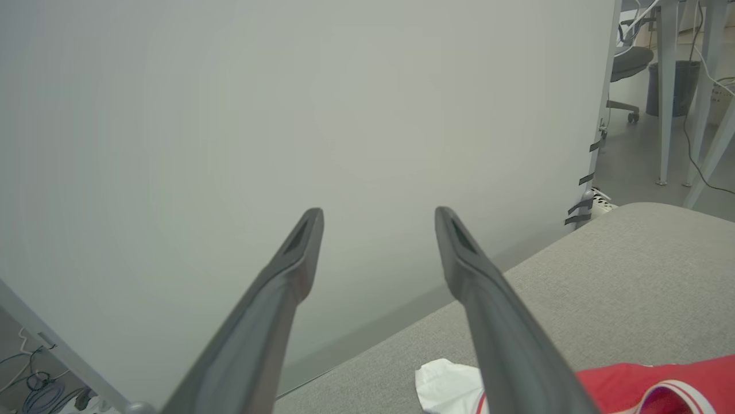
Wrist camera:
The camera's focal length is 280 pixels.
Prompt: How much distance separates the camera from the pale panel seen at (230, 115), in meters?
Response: Close to 0.389 meters.

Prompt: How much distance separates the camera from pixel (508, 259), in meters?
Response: Close to 0.758 meters.

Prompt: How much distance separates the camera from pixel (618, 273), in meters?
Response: Close to 0.401 meters.

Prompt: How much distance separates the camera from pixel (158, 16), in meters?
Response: Close to 0.320 meters.

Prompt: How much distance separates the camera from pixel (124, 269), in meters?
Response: Close to 0.413 meters.

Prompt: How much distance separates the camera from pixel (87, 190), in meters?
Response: Close to 0.359 meters.

